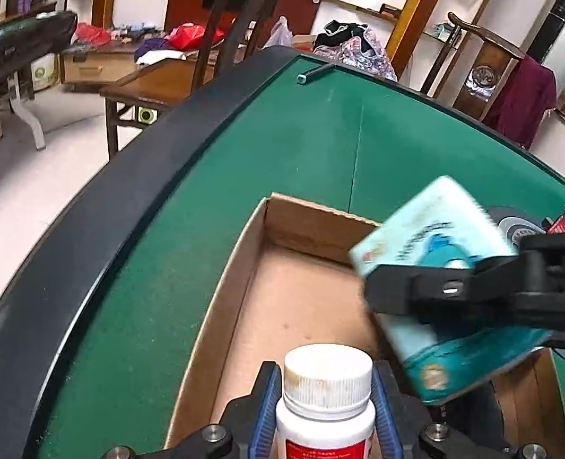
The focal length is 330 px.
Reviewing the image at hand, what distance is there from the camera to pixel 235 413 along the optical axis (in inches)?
3.20

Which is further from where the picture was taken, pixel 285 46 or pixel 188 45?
pixel 188 45

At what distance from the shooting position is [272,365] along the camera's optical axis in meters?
0.105

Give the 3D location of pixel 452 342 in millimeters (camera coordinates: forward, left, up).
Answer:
(101, -61, -40)

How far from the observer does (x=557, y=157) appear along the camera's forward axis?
1.412 metres

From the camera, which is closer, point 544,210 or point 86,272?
point 86,272

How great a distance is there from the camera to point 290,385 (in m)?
0.092

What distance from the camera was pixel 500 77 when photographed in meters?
0.969

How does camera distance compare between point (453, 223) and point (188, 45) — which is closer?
point (453, 223)

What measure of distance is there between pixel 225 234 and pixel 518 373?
220mm

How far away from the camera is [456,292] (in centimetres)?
8.6

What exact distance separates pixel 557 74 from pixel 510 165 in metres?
1.609

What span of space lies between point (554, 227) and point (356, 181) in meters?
0.259

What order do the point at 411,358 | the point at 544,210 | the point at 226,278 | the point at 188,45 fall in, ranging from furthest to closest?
the point at 188,45 → the point at 544,210 → the point at 226,278 → the point at 411,358

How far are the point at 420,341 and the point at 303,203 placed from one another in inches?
3.93

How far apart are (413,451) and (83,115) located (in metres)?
2.232

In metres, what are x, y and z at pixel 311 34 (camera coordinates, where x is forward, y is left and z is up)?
(1.890, -0.144, 1.314)

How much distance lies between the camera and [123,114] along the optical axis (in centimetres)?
107.5

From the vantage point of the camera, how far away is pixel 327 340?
16.4 centimetres

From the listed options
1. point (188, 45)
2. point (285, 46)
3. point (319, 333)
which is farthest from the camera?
point (188, 45)

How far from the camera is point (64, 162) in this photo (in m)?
1.361

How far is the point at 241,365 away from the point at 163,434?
0.051 m

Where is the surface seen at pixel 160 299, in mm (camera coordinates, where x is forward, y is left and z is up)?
(166, 67, -35)
